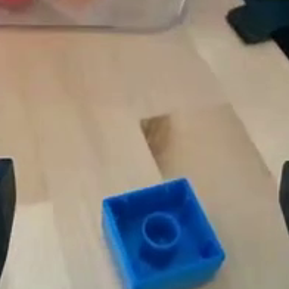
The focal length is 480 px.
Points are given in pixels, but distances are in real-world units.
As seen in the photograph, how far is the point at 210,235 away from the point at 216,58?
0.391ft

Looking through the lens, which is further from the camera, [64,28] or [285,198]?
[64,28]

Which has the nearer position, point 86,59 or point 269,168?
point 269,168

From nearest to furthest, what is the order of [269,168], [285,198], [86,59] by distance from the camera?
1. [285,198]
2. [269,168]
3. [86,59]

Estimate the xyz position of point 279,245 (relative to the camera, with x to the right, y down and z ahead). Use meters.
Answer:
(0.051, 0.038, 0.191)

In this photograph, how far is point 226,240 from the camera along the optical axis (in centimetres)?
19.0

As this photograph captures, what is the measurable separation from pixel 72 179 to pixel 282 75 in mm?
124

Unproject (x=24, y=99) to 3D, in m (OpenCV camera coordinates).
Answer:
(-0.057, -0.021, 0.221)

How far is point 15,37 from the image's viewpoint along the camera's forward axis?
0.246 m

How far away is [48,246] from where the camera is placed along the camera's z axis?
0.179 meters

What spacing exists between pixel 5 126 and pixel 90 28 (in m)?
0.080

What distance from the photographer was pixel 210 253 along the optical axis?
0.163 metres

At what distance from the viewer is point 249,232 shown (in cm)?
19.3

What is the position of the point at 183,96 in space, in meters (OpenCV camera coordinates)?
(0.018, -0.024, 0.233)

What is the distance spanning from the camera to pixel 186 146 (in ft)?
0.705

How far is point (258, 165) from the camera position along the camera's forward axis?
21.4 centimetres

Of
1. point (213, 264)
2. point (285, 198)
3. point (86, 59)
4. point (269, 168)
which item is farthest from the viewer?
point (86, 59)

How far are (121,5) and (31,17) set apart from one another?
4.8 cm

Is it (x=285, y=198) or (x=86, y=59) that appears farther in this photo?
(x=86, y=59)

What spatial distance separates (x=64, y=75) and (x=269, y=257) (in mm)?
123

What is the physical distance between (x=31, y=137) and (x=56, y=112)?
18mm

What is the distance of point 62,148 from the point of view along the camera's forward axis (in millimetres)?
206

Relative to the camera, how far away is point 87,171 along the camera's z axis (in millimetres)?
201
